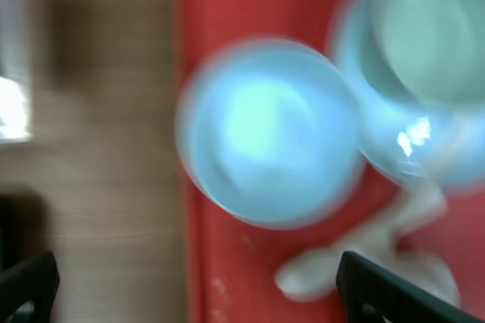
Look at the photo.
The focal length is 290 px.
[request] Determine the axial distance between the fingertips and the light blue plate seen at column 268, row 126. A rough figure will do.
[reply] 0.15 meters
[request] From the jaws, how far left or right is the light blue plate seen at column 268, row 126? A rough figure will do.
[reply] Right 0.06 meters
